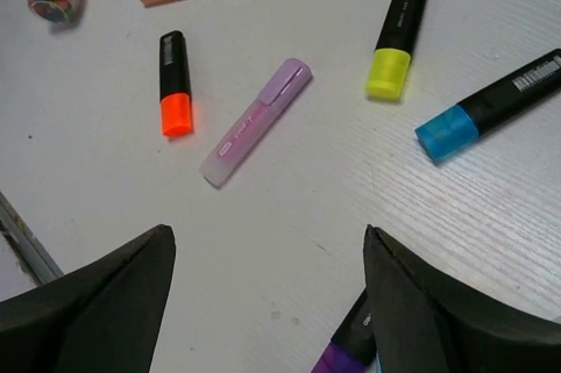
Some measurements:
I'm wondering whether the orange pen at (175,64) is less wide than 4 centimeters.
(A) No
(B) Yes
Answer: B
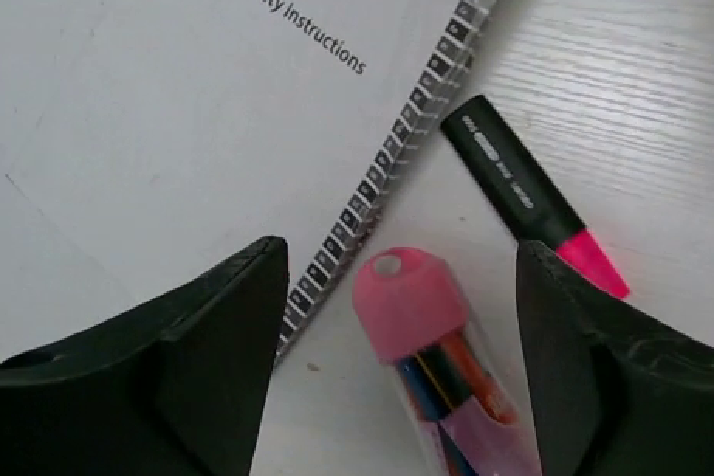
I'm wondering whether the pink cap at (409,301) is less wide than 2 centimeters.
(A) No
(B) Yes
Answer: A
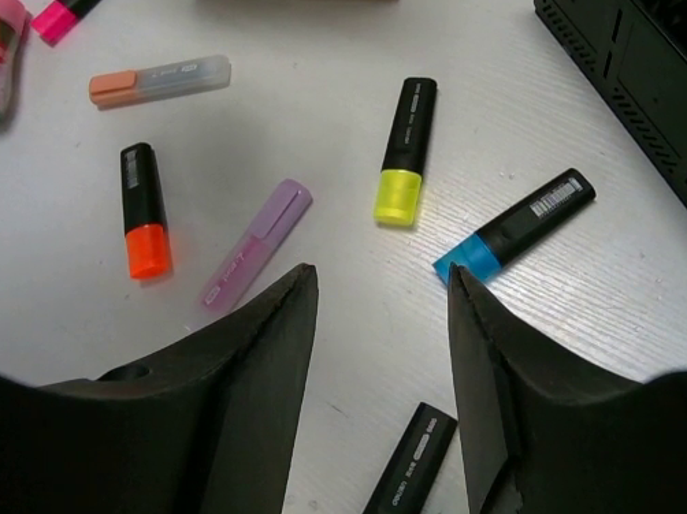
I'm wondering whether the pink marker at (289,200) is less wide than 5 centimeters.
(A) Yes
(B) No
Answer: A
